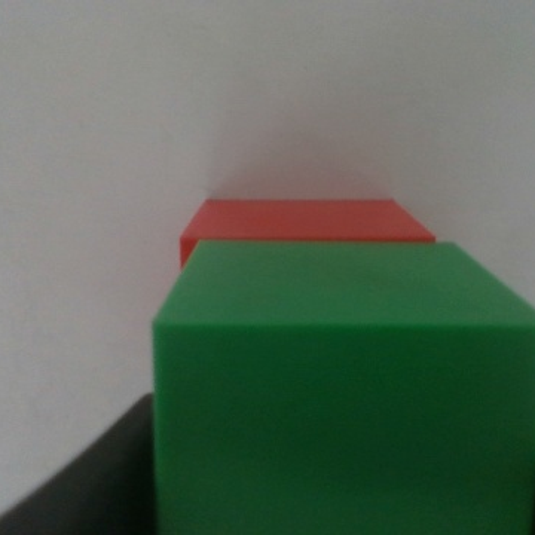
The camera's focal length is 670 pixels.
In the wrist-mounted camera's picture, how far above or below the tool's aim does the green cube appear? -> 2.8 centimetres up
